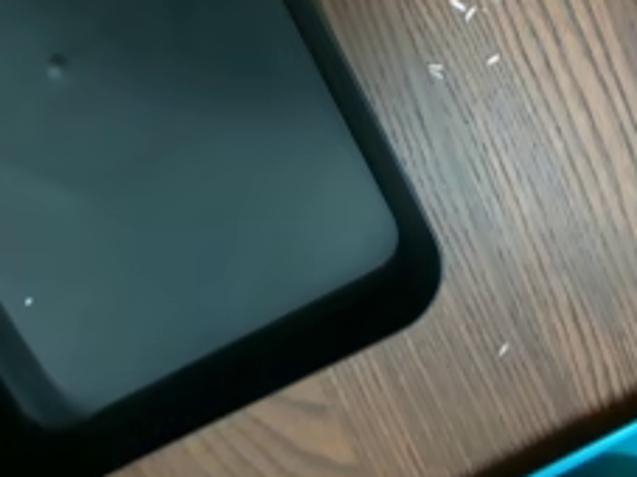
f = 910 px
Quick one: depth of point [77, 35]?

~32.5cm

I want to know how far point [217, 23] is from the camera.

~32.6cm

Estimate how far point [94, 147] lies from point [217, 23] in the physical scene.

~6.4cm

